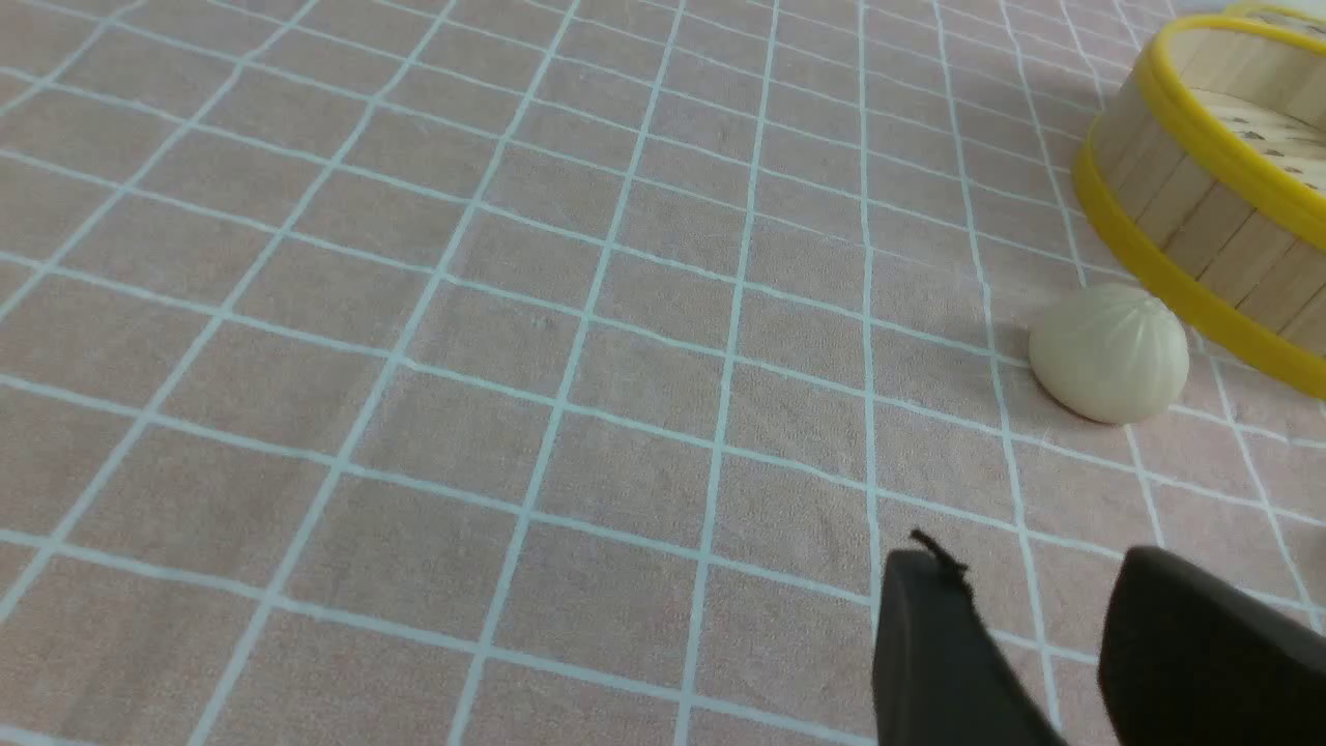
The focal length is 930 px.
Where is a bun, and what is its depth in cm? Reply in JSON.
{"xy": [1108, 353], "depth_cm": 31.1}
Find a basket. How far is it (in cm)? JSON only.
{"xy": [1203, 196], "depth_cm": 37.5}
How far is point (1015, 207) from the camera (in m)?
0.443
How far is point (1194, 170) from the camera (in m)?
0.377
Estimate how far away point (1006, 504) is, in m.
0.298
